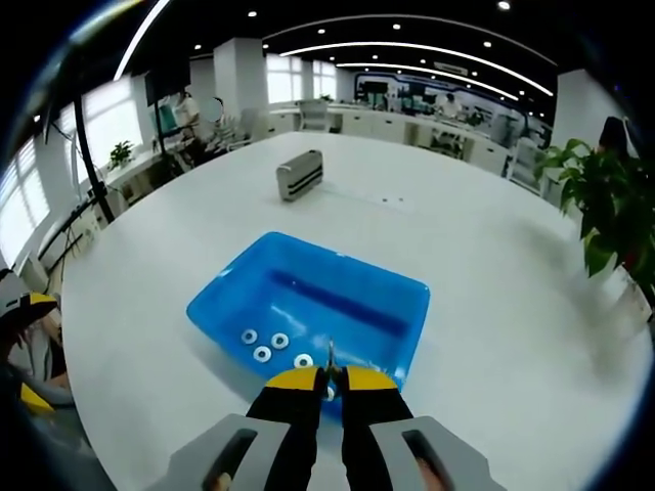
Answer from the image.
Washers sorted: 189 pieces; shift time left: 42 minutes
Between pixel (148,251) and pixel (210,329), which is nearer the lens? Pixel (210,329).
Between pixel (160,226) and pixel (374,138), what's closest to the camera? The closer one is pixel (160,226).
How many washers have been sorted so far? 189 pieces
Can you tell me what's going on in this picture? A gripper with yellow-marked fingers reaches over a blue tray holding small white rings on a white table in an office-like room.
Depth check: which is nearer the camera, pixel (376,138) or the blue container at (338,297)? The blue container at (338,297) is nearer.
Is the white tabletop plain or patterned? Plain
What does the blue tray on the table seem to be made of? It seems to be made of smooth, shiny plastic.
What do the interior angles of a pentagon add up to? The interior angles of a pentagon add up to 540 degrees.
